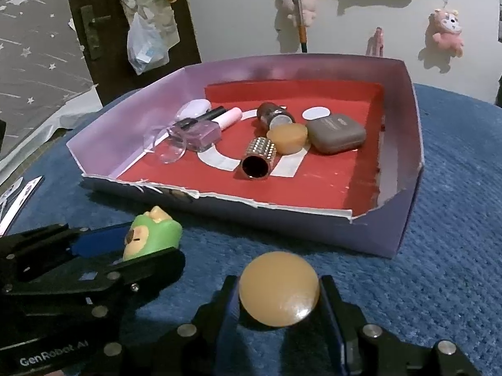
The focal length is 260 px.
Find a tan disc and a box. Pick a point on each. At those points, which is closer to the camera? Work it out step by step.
Tan disc: at (278, 286), depth ≈ 11.3 cm
Box: at (106, 149), depth ≈ 25.2 cm
Comparison: 11.3 < 25.2
Answer: tan disc
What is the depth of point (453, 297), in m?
0.116
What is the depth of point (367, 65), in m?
0.244
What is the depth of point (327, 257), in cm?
14.9
